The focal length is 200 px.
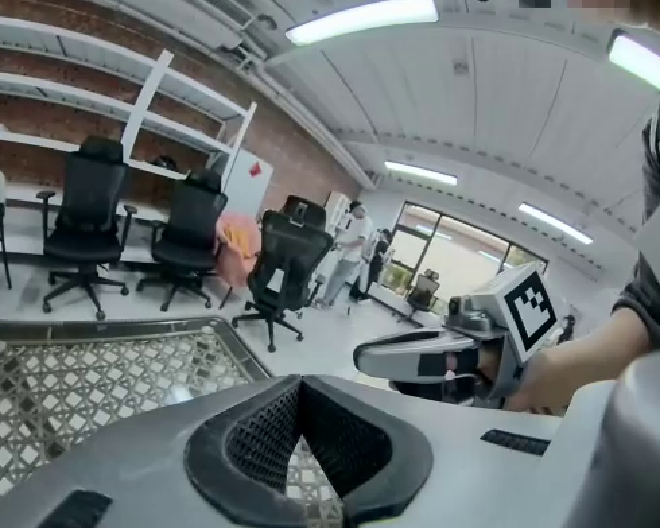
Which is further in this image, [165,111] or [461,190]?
[461,190]

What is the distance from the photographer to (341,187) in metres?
4.137

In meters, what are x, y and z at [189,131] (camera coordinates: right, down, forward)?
(-1.102, -1.127, 1.267)

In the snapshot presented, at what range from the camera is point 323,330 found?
2119 millimetres

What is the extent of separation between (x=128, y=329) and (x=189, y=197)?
150.8cm

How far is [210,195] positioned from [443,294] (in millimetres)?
4330

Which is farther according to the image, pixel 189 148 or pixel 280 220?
pixel 189 148

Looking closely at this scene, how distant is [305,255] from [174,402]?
3.587 ft

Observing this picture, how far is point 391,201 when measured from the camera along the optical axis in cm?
444.2

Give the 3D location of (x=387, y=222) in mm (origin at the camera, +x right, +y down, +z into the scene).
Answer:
(1265, -903, 4473)

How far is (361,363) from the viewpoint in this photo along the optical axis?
0.559 feet

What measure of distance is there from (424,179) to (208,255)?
396.7 centimetres

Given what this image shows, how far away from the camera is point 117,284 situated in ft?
3.206

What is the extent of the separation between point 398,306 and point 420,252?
1.245m

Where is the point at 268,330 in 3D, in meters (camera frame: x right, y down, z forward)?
(-0.459, 0.512, 1.449)

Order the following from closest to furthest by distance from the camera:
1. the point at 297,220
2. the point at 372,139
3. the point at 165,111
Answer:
the point at 297,220, the point at 165,111, the point at 372,139

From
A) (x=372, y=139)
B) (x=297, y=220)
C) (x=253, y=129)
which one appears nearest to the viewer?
(x=297, y=220)

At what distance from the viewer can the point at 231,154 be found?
165.1cm

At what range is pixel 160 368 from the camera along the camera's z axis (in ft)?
0.901

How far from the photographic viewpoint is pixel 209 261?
4.469 feet

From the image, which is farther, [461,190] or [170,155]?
[461,190]

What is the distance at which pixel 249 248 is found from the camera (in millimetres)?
1858

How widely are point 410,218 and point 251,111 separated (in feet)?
12.480
